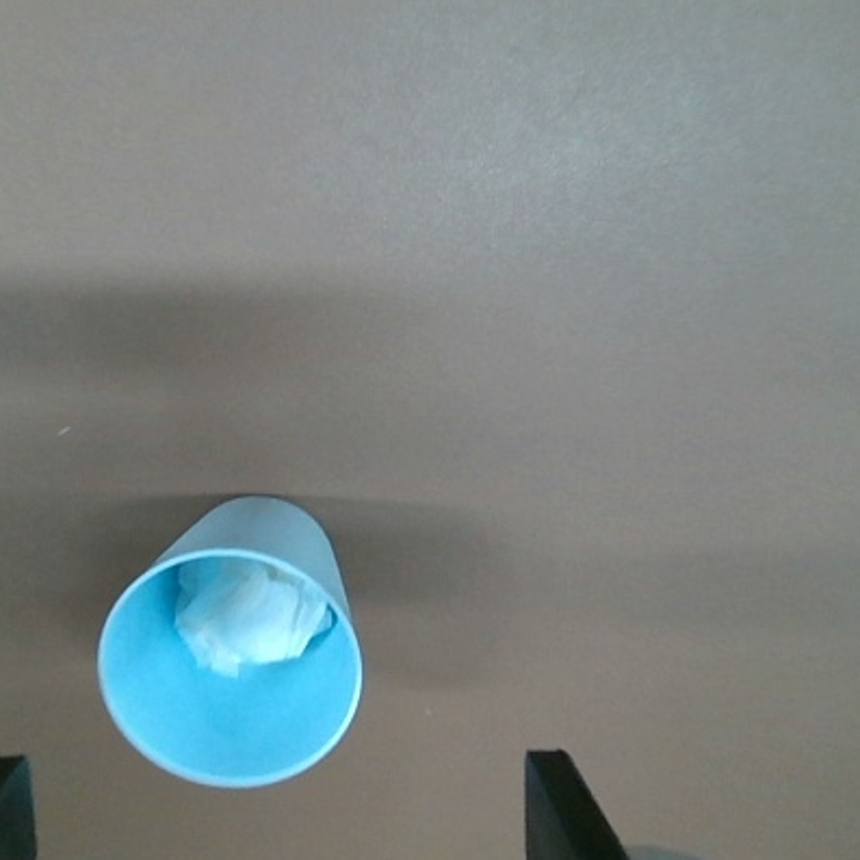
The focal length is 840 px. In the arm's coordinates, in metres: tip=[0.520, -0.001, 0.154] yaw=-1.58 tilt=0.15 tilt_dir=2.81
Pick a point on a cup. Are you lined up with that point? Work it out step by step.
Cup: at (232, 644)
Where the gripper would land: (313, 568)
Offset right in the image ≈ -0.031 m
Offset up in the image ≈ -0.039 m
Image right, in the arm's axes = (cos(yaw), sin(yaw)) = (cos(-1.58), sin(-1.58)) = (-0.009, -1.000)
Image up, in the arm's axes = (-sin(yaw), cos(yaw)) = (1.000, -0.009)
Move = offset right · image right + offset up · image up = -0.031 · (-0.009, -1.000) + (-0.039) · (1.000, -0.009) = (-0.039, 0.031) m
Goal = tip + move = (0.520, -0.001) + (-0.039, 0.031) = (0.481, 0.030) m
Distance to move = √((-0.039)² + 0.031²) = 0.050 m
Lined up (within 0.02 m)? 0.050 ≥ 0.02, so no
